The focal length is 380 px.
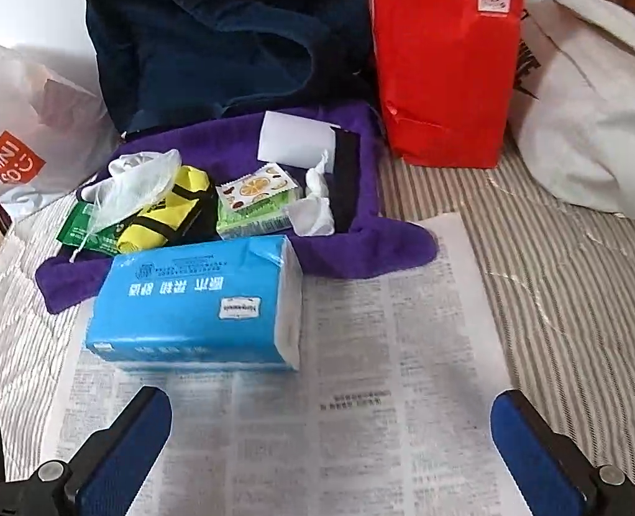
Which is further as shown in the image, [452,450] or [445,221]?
[445,221]

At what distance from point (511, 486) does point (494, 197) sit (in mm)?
253

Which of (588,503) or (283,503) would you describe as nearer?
(588,503)

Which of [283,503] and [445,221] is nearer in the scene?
[283,503]

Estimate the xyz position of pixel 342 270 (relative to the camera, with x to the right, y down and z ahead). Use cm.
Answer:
(1.9, 1.0, 29.5)

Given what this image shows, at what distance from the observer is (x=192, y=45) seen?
432 mm

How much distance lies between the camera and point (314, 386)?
251 millimetres

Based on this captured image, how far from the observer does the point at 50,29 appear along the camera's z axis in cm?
42.5

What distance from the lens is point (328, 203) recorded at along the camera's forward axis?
30.5 cm

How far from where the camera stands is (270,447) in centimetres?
22.7

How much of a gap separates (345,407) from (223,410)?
8.7 cm

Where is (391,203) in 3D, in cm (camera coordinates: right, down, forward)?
(6.8, -5.1, 34.7)

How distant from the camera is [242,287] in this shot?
0.787ft

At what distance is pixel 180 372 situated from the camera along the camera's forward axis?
27.4 cm

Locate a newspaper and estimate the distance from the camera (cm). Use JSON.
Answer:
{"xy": [386, 419], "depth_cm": 22.6}

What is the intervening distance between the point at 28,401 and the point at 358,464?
1.062 feet

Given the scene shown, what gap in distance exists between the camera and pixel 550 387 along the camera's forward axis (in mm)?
216

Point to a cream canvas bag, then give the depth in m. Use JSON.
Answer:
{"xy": [629, 121], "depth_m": 0.211}

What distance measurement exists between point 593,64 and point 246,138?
1.231ft
